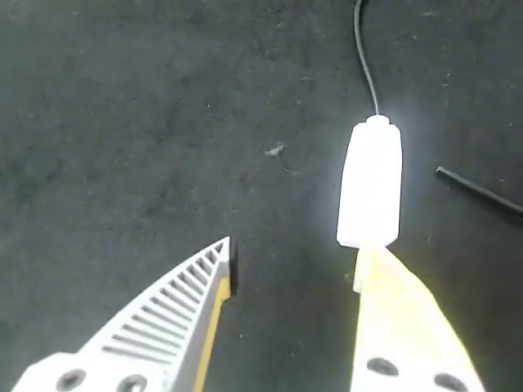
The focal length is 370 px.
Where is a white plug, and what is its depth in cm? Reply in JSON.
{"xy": [371, 184], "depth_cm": 14.2}
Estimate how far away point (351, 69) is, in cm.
18.3
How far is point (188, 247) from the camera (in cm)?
17.0
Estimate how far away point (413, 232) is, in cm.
16.3
